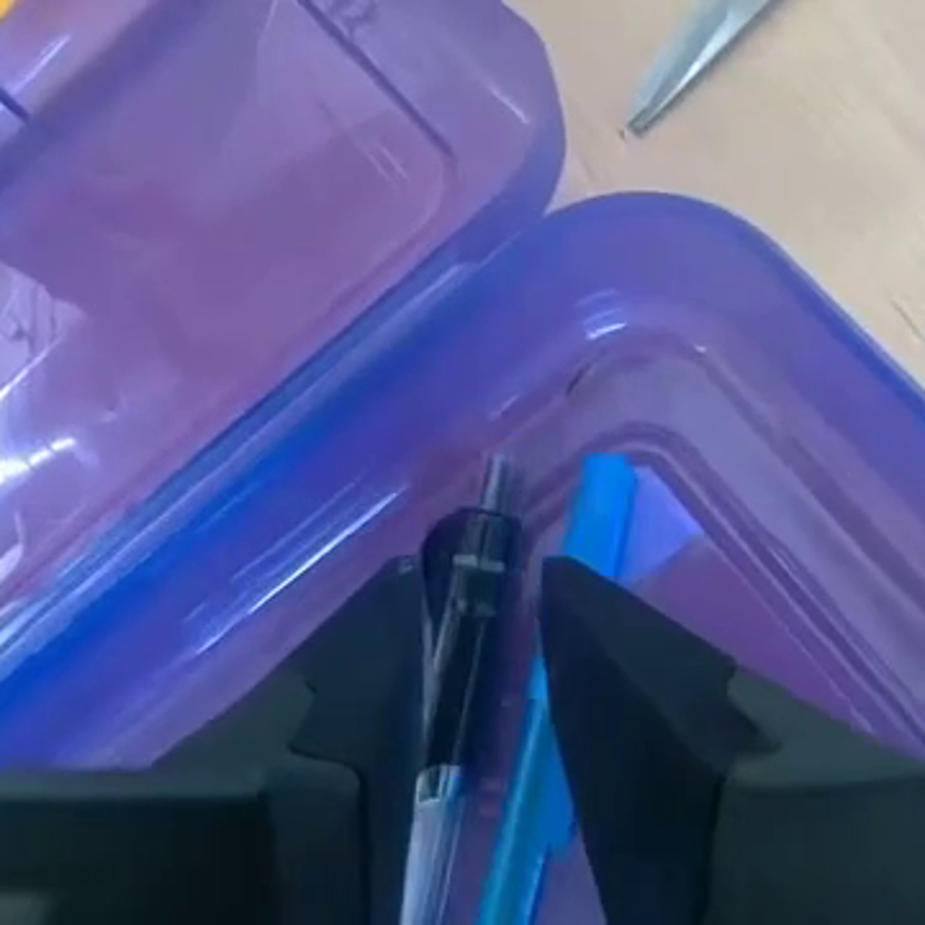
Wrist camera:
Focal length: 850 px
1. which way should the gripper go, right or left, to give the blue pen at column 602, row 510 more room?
left
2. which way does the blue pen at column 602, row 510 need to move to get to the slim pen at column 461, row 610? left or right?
left
